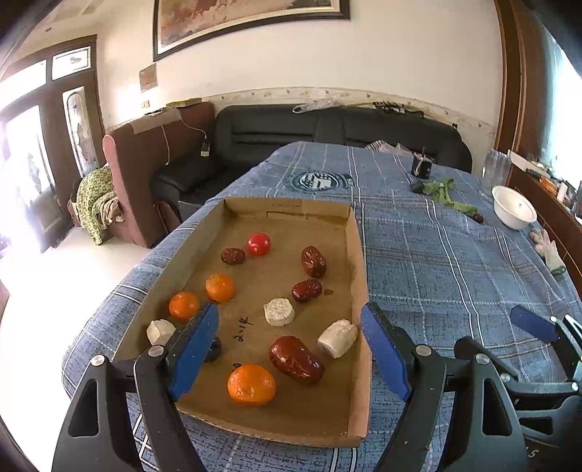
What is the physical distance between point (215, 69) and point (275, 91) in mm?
614

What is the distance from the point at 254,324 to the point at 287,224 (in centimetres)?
17.6

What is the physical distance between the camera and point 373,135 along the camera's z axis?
47.06 inches

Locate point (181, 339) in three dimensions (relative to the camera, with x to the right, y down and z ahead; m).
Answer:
(-0.045, 0.039, 0.078)

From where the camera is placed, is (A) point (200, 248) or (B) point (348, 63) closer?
(A) point (200, 248)

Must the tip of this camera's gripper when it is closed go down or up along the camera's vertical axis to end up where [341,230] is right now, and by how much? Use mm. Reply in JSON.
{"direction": "up", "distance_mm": 56}

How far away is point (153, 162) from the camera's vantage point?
3.966 feet

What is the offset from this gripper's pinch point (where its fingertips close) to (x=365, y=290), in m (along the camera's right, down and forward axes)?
(0.070, 0.007, 0.063)

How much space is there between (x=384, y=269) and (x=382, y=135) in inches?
48.63

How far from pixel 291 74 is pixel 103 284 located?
6.763 feet

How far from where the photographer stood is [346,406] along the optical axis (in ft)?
0.46

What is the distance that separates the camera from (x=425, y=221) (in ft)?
1.16

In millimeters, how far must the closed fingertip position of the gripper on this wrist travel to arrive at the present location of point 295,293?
91

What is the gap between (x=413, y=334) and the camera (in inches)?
7.65

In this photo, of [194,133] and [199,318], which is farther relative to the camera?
[194,133]

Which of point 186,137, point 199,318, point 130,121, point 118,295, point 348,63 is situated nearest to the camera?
point 199,318

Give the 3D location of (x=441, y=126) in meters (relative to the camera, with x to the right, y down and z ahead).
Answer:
(0.968, -0.761, 1.041)

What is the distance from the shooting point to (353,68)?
45.13 inches

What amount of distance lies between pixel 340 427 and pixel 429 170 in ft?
2.02

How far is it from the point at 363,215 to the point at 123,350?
0.38 metres

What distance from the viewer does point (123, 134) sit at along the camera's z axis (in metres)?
0.93

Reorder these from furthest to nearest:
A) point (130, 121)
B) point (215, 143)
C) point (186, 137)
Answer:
point (215, 143) > point (186, 137) > point (130, 121)

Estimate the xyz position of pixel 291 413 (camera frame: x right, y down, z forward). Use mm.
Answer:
(1, 132, 138)

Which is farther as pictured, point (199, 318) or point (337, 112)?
point (337, 112)

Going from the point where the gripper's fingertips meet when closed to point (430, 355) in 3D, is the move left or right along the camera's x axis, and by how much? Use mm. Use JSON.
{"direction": "right", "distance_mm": 52}

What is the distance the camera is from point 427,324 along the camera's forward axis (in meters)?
0.20

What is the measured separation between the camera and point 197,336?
0.09m
